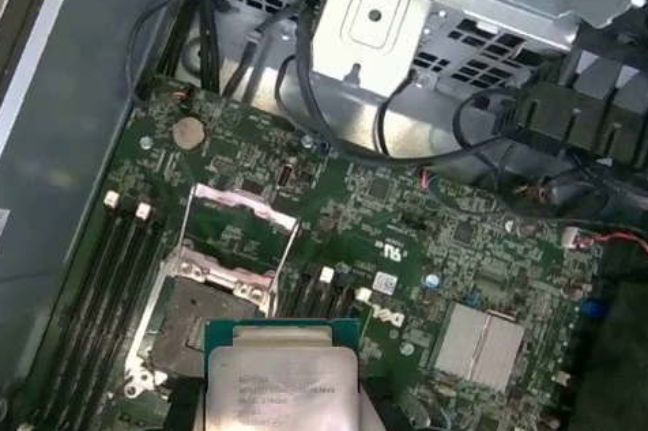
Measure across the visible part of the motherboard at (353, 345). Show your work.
True size ≈ 30.9 cm
Edge pixels: (79, 246), (559, 420)
Size in the image = sqrt((559 - 79)^2 + (420 - 246)^2) = 511 px
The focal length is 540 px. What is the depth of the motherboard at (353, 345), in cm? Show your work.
Depth = focal length * true size / size in the image = 540 * 30.9 / 511 = 32.7 cm
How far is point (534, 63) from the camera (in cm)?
28.2
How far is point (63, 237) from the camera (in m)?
0.312
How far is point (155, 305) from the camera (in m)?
0.330
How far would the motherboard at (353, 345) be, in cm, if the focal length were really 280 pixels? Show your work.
Depth = focal length * true size / size in the image = 280 * 30.9 / 511 = 16.9 cm
